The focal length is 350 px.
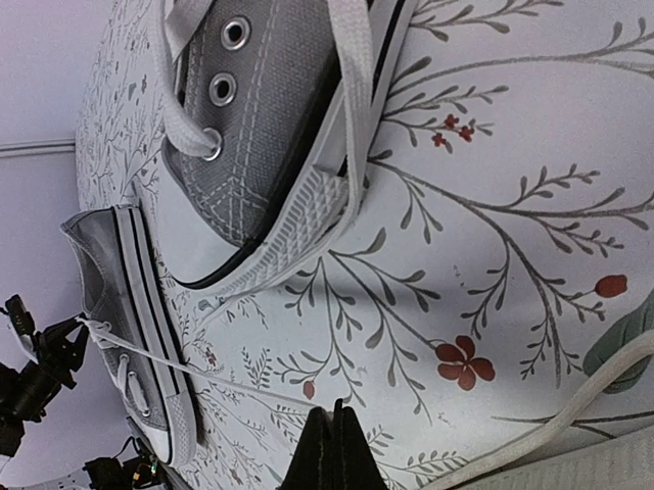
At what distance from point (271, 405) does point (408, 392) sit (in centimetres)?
9.5

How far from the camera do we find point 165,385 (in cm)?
24.6

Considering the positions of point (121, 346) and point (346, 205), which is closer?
point (346, 205)

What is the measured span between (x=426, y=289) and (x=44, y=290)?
917mm

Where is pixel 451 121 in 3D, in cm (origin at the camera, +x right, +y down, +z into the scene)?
(3.4, -3.4, 8.9)

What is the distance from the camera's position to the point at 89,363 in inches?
27.68

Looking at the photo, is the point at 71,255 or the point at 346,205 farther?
the point at 71,255

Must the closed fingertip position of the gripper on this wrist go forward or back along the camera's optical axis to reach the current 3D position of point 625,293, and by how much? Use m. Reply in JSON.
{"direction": "back", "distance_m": 0.031}

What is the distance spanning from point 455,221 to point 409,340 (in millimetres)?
43

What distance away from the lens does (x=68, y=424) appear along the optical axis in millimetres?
627

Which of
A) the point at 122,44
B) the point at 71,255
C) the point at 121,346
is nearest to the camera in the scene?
the point at 121,346

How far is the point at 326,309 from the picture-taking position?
0.441 ft

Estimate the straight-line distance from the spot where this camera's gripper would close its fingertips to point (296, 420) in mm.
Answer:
80

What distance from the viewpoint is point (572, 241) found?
71 mm

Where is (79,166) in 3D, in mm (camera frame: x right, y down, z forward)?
(-563, -171, 636)

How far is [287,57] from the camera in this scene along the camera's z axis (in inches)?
2.87

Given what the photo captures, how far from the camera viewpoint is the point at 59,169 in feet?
2.324

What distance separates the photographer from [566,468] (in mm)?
62

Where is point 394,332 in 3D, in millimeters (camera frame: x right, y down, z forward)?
(22, 30, 113)

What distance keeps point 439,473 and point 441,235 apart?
8.9 centimetres

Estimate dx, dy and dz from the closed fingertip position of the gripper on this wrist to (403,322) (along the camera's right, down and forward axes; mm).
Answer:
(23, -26, 17)

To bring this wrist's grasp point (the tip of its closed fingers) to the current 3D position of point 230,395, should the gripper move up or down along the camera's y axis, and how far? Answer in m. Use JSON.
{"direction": "down", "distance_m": 0.050}

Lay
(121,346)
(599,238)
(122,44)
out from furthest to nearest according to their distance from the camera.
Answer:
(122,44) → (121,346) → (599,238)

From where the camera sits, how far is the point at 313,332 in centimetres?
14.2

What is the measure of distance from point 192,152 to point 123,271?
0.222 m

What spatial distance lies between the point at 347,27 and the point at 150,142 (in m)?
0.239

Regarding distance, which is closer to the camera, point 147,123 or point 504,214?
point 504,214
